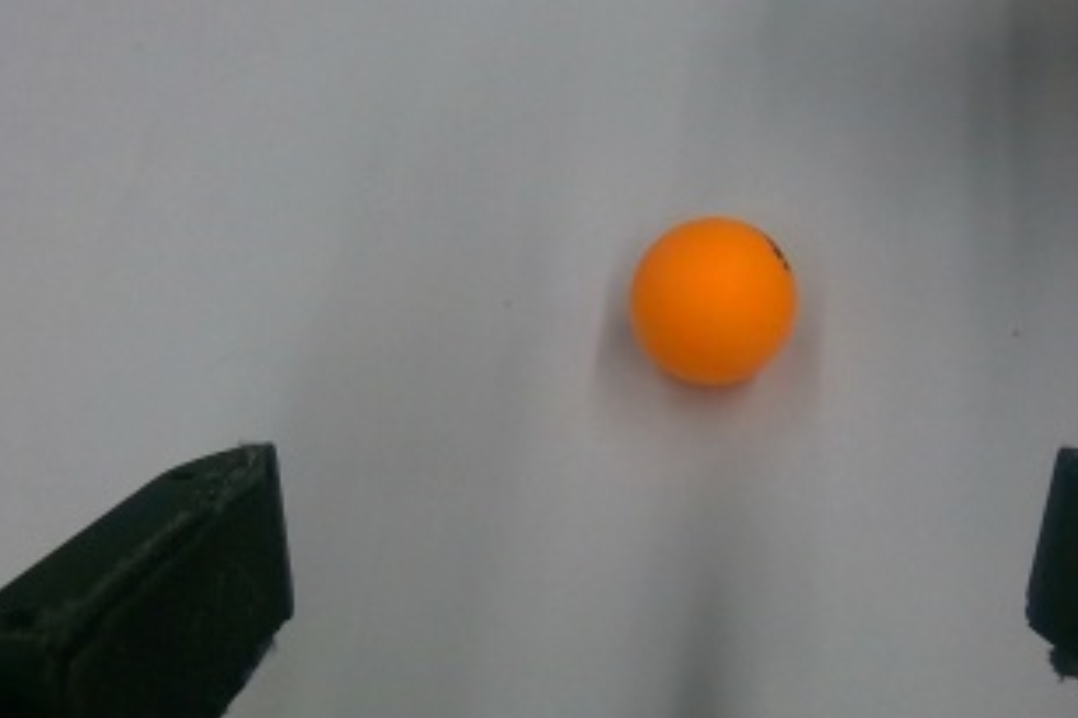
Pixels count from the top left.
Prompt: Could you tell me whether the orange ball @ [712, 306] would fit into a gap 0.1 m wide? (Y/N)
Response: Y

